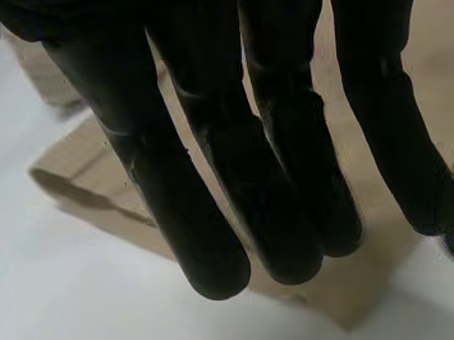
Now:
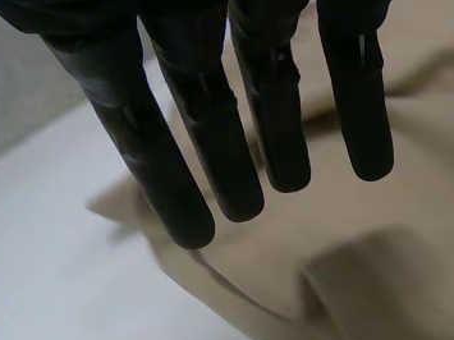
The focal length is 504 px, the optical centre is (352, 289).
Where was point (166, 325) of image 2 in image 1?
[93, 265]
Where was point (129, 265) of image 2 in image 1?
[47, 221]
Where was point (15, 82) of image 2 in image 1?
out of view
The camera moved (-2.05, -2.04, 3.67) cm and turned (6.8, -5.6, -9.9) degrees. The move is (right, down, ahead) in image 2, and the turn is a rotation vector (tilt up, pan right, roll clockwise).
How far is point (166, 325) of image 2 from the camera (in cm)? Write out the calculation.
In image 1: (93, 265)
Lens distortion: small
With the camera's turn undone = (93, 265) rotated by (-6.8, 5.6, 9.9) degrees = (156, 286)
Shift in y = 286 - 325 = -39 px
Pixels from centre = 286 - 289 = -3 px
Depth = (focal length * move down - pixels from centre * move ahead) / shift = (504 * (-2.04) - (-3) * 3.67) / (-39) = (-1028.16 - (-11.01)) / (-39) = -1017.15 / (-39) = 26.1 cm
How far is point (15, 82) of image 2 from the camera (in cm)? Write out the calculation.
In image 1: out of view, so can't triangulate
Estimated depth ~ 61.1 cm
